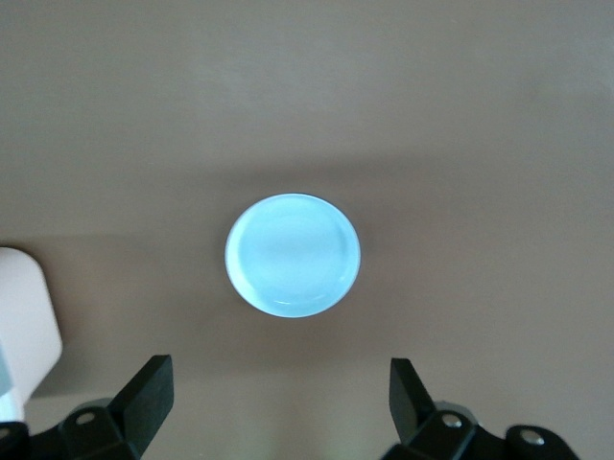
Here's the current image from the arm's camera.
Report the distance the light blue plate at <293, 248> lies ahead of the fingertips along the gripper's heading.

Approximately 36.9 centimeters

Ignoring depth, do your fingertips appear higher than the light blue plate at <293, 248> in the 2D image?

No

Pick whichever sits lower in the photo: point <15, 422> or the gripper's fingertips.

Point <15, 422>

